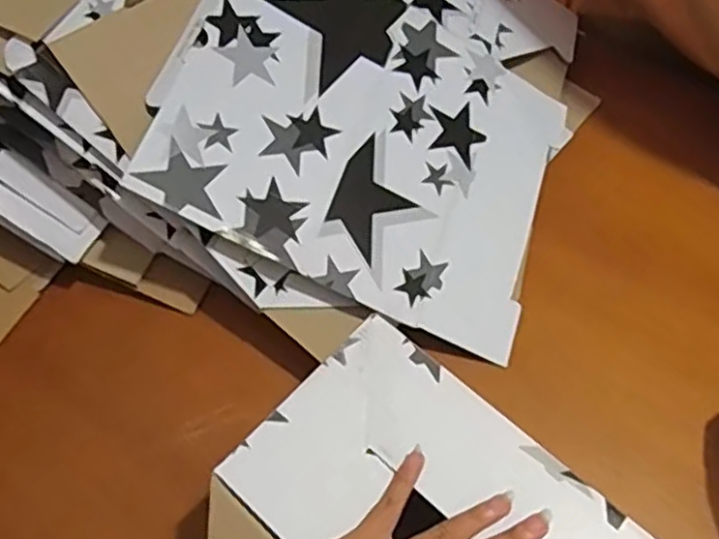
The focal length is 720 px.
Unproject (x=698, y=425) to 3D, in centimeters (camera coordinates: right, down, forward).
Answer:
(26.3, 12.1, 56.5)

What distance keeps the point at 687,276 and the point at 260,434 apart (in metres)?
0.410

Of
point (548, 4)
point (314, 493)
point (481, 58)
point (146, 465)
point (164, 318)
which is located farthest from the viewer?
point (548, 4)

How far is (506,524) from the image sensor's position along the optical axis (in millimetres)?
409

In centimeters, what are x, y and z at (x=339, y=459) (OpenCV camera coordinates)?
(-1.2, 11.4, 43.7)

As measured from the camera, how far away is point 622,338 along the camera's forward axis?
0.612m

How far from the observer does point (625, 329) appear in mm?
616

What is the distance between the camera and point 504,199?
623 mm

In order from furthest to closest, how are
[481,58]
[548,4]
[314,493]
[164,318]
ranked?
1. [548,4]
2. [481,58]
3. [164,318]
4. [314,493]

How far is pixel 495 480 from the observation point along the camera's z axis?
429 millimetres

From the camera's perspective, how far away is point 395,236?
22.64 inches

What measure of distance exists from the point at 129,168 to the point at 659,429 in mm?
444

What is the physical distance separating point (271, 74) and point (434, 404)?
0.293 meters

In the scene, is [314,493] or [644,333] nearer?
[314,493]

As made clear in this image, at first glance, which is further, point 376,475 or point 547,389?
point 547,389

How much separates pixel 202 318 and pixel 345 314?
122 millimetres

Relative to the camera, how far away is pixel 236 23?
56.8cm

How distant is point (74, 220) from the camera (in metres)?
0.577

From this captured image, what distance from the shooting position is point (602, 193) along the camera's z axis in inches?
26.43

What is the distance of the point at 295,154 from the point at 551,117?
10.26 inches

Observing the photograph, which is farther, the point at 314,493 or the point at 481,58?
the point at 481,58

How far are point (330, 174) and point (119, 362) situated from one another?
22.3 cm

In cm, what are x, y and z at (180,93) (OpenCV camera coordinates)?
(-13.3, -13.1, 53.2)
